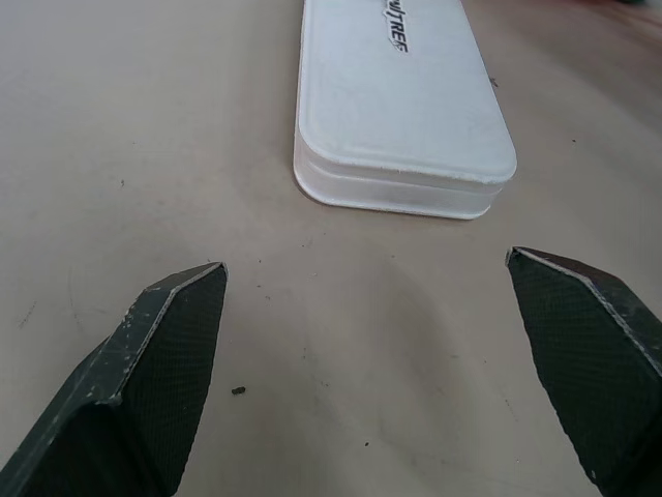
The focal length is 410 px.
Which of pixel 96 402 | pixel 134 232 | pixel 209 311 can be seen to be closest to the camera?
pixel 96 402

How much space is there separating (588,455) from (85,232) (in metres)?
0.143

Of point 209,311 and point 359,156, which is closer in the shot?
point 209,311

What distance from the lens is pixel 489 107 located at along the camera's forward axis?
0.168 meters

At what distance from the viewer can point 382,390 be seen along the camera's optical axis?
0.119 metres

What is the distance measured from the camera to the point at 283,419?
0.109 meters

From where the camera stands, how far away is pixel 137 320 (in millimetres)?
66

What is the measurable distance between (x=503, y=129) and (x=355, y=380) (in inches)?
4.45

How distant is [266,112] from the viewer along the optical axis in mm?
179

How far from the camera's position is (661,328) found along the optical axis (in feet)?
0.202

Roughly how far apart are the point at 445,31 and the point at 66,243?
7.30 inches

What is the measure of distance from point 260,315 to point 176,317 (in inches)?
2.11

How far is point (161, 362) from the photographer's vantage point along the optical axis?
65 mm

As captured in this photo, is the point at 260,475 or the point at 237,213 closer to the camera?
the point at 260,475

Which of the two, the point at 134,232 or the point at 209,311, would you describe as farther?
the point at 134,232

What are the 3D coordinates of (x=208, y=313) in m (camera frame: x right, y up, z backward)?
(-0.027, -0.014, -0.089)

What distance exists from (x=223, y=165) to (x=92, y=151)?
0.156 feet

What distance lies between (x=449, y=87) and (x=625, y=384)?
0.460 feet

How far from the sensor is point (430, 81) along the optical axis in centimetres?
17.0

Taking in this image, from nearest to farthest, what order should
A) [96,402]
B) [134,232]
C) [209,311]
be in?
[96,402]
[209,311]
[134,232]

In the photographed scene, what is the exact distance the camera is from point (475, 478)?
109 millimetres

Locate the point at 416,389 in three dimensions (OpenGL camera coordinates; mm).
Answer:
(25, -42, -121)

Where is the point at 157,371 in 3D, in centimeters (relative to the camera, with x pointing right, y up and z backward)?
(-2.8, -1.9, -6.4)
